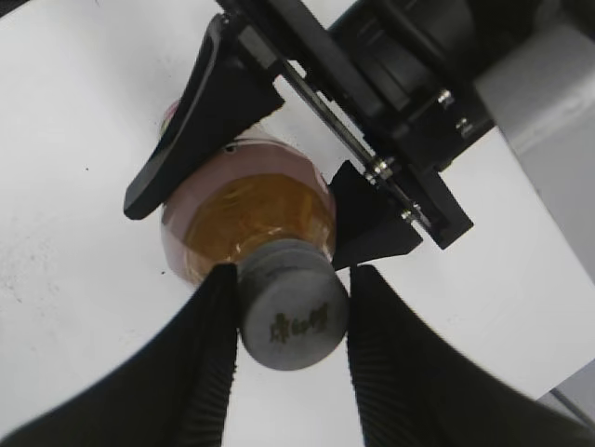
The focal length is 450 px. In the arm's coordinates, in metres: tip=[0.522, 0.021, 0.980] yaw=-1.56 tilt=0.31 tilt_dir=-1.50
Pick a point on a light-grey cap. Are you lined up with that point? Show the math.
Light-grey cap: at (292, 310)
Where the gripper would land: (295, 302)
Offset right in the picture ≈ -0.004 m
Offset up in the picture ≈ 0.006 m
Picture right, in the arm's axes = (cos(yaw), sin(yaw)) = (cos(-1.56), sin(-1.56)) = (0.011, -1.000)
Picture up, in the arm's axes = (-sin(yaw), cos(yaw)) = (1.000, 0.011)
Move = offset right × picture right + offset up × picture up = -0.004 × (0.011, -1.000) + 0.006 × (1.000, 0.011) = (0.006, 0.004) m
Goal = tip + move = (0.522, 0.021) + (0.006, 0.004) = (0.528, 0.025) m
Distance to move = √(0.006² + 0.004²) = 0.007 m
Lined up (within 0.02 m)? 0.007 < 0.02, so yes
